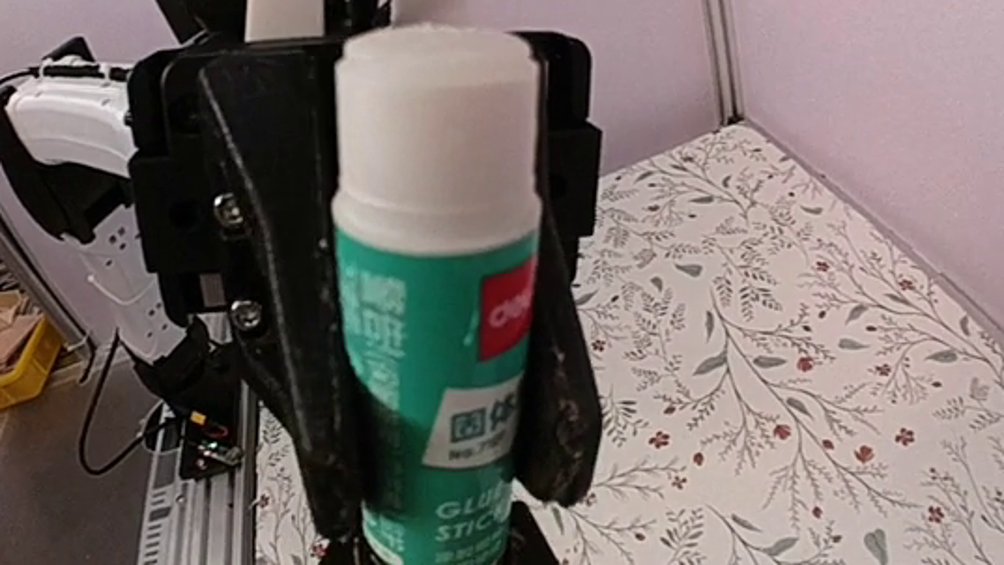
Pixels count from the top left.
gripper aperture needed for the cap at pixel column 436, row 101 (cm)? About 1.7 cm
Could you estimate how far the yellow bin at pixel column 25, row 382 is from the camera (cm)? About 80.2 cm
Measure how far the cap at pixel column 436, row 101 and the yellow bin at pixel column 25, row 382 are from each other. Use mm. About 1007 mm
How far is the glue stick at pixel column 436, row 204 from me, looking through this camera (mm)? About 52 mm
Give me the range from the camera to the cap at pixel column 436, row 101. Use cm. About 4.8 cm
